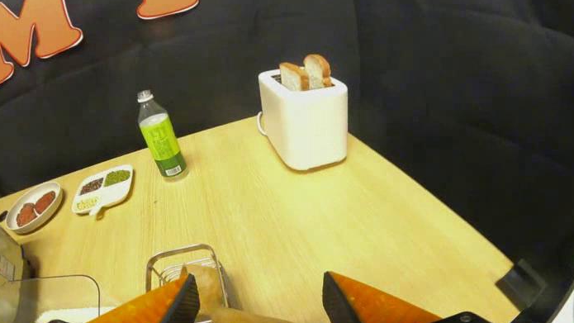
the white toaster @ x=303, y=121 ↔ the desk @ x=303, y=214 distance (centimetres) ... 16
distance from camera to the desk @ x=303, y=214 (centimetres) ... 38
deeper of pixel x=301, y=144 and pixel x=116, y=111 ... pixel x=116, y=111
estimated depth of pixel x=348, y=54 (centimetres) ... 76
